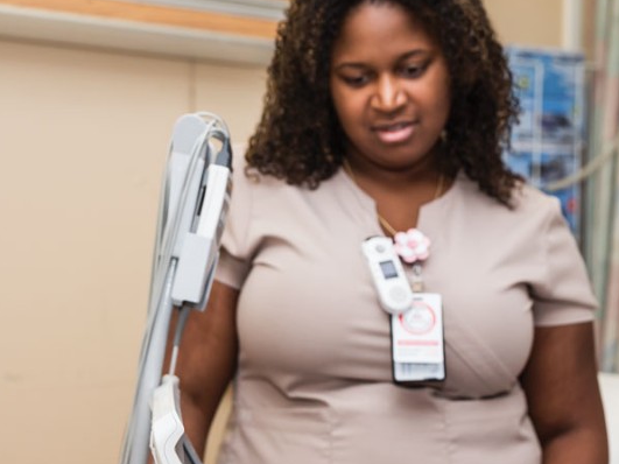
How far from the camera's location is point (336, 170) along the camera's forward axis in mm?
1638

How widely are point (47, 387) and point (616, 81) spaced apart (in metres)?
1.66

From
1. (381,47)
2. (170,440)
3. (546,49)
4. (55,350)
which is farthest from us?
(546,49)

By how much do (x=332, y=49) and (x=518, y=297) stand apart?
410 millimetres

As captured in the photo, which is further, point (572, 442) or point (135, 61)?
point (135, 61)

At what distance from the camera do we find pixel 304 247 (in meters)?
1.53

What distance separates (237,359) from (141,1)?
1.03 metres

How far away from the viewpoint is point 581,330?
5.33ft

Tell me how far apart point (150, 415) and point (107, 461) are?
1.55 m

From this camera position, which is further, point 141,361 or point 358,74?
point 358,74

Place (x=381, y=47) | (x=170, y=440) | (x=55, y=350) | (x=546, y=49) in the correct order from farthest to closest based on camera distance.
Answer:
(x=546, y=49) > (x=55, y=350) > (x=381, y=47) > (x=170, y=440)

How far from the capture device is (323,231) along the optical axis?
61.3 inches

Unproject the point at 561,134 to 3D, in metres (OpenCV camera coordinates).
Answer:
(0.64, -0.25, 3.05)

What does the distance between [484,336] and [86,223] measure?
4.04 feet

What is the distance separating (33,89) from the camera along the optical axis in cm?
246

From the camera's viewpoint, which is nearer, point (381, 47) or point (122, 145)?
point (381, 47)

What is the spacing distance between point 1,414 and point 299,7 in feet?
3.91

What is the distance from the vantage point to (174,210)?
109cm

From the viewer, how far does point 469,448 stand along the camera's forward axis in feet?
4.95

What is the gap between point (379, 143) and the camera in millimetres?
1589

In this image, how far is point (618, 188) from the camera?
10.2 ft

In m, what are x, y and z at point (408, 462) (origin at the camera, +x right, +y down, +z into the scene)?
(0.12, 0.29, 1.47)

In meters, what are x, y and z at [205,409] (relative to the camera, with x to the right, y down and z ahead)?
(-0.13, 0.23, 1.56)
